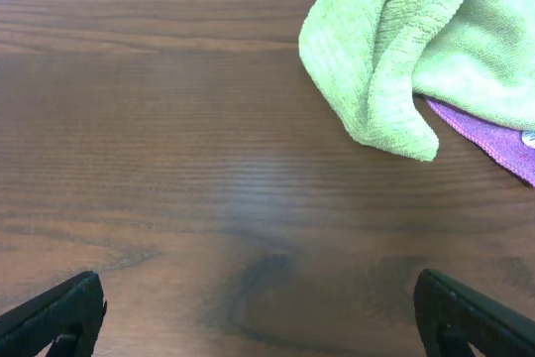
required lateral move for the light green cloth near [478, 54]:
right
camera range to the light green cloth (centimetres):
22.4
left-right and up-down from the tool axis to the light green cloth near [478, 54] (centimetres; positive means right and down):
(15.7, -5.7)
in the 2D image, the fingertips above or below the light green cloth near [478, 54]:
below
